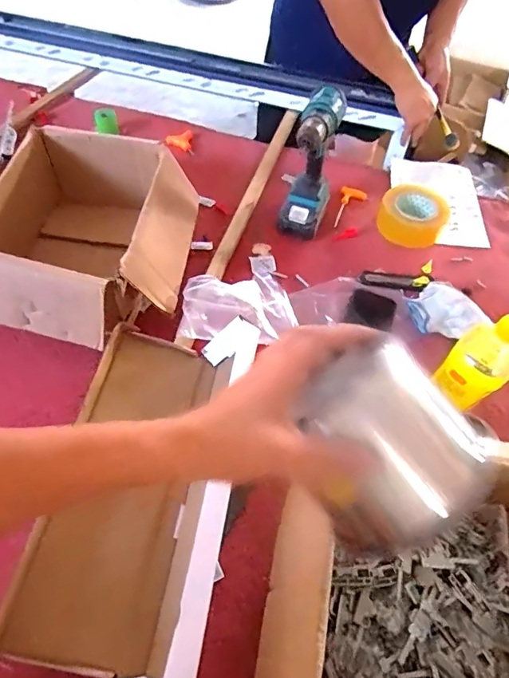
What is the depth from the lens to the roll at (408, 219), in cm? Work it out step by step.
Edges: (376, 216), (449, 216)
Actual size across the line of sight: about 14.4 cm
Apparent size = 449 - 376 = 73 px
Focal length: about 460 px
Distance = focal length * actual size / apparent size = 460 * 14.4 / 73 = 90.7 cm
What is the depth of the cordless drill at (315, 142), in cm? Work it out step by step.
Edges: (331, 85), (297, 236)
Actual size across the line of sight: about 26.9 cm
Apparent size = sqrt((331 - 297)^2 + (236 - 85)^2) = 155 px
Distance = focal length * actual size / apparent size = 460 * 26.9 / 155 = 79.8 cm
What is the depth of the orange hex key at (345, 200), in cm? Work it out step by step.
Edges: (333, 225), (367, 195)
Actual size across the line of sight: about 9.2 cm
Apparent size = sqrt((367 - 333)^2 + (225 - 195)^2) = 45 px
Distance = focal length * actual size / apparent size = 460 * 9.2 / 45 = 94.0 cm
